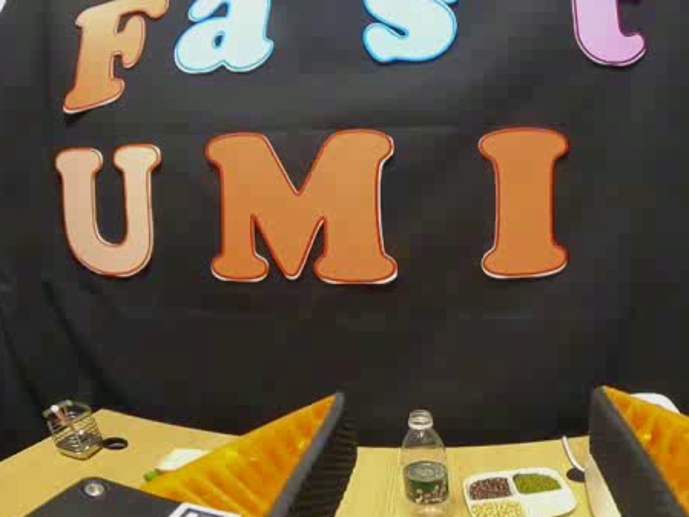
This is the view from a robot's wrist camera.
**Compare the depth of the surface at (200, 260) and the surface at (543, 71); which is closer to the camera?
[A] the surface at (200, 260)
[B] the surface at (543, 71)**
[B] the surface at (543, 71)

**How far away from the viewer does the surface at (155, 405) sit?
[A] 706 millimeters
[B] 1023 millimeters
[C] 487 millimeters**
[B] 1023 millimeters

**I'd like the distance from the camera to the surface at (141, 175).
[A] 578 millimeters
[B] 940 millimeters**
[B] 940 millimeters

